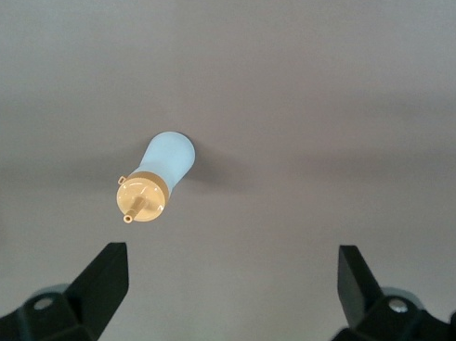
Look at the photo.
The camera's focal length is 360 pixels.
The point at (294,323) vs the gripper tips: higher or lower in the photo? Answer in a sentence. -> In the photo, the point at (294,323) appears lower than the gripper tips.
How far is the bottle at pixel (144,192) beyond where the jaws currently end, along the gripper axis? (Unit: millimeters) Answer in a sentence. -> Projected onto the approach axis, the distance from the fingertips to the bottle at pixel (144,192) comes to 218 millimeters.
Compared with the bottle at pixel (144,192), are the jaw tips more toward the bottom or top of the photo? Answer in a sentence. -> The jaw tips are closer to the bottom edge than the bottle at pixel (144,192).
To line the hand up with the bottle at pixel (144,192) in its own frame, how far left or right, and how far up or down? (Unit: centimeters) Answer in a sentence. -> The in-plane displacement from the gripper axis to the bottle at pixel (144,192) amounts to 11.0 centimeters left and 4.1 centimeters down.
